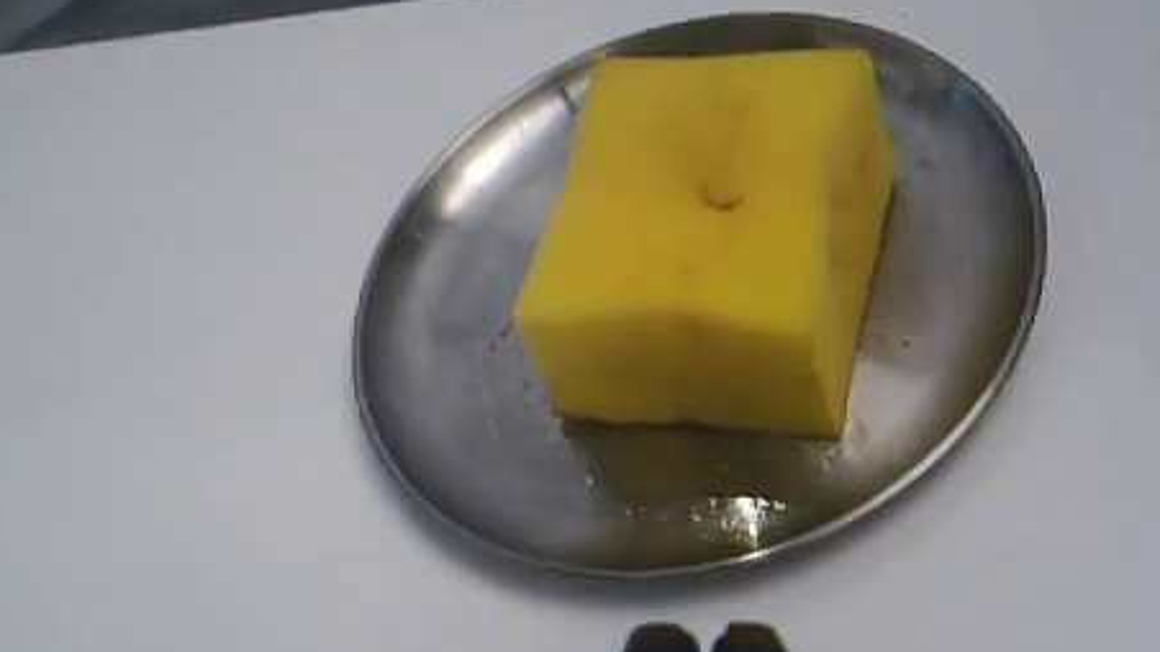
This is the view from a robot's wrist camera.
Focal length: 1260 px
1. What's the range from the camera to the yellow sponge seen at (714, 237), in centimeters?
41.4 centimeters
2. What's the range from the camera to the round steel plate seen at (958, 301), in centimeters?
44.7 centimeters
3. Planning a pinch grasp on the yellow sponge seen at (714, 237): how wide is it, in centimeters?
12.2 centimeters
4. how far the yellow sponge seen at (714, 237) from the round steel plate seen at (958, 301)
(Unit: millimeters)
94 millimeters
